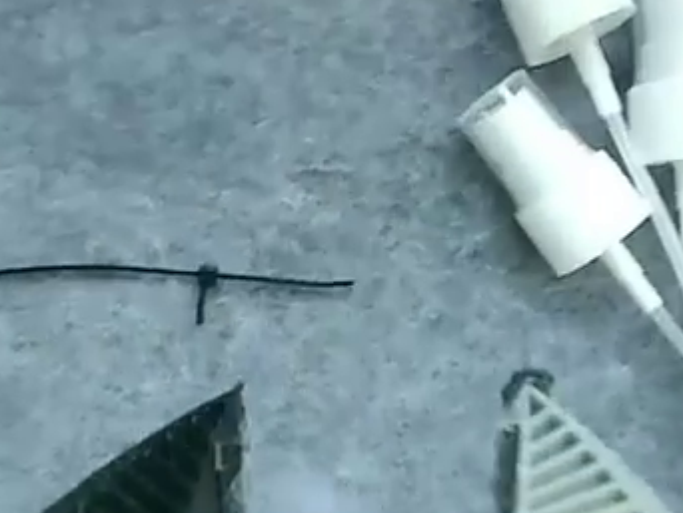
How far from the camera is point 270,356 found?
0.210 metres

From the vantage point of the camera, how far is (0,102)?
21.0 cm

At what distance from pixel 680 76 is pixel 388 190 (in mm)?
63

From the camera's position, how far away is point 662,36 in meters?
0.186

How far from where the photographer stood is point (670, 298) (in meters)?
0.203

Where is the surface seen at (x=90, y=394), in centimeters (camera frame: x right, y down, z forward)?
(-6.1, 3.3, 21.4)

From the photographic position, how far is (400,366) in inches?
8.21

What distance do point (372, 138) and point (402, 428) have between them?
6.7cm

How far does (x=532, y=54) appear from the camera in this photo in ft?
0.616

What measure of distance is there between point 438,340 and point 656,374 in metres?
0.048

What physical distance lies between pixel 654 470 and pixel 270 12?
0.133 meters

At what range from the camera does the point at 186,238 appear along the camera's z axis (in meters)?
0.209

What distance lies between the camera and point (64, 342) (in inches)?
8.39

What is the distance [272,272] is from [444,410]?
51 mm

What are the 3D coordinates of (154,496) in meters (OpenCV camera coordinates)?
(-0.023, 0.030, 0.109)

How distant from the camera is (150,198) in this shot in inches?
8.24

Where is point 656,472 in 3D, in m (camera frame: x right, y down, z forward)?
(0.070, 0.048, 0.207)

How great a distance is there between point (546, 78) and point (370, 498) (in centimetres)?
10.3
